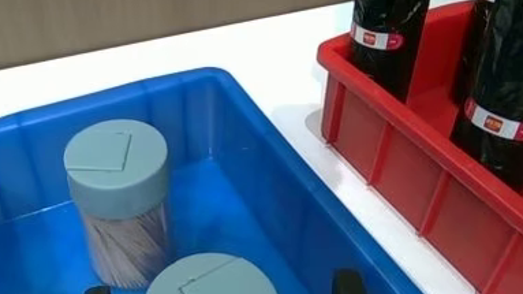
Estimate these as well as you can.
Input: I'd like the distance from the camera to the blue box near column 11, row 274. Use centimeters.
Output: 29.8 cm.
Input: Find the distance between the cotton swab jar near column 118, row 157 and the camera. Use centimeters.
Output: 25.1 cm.
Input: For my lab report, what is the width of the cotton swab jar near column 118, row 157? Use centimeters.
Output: 4.2 cm.
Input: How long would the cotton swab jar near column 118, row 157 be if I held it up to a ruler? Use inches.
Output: 3.5 in.
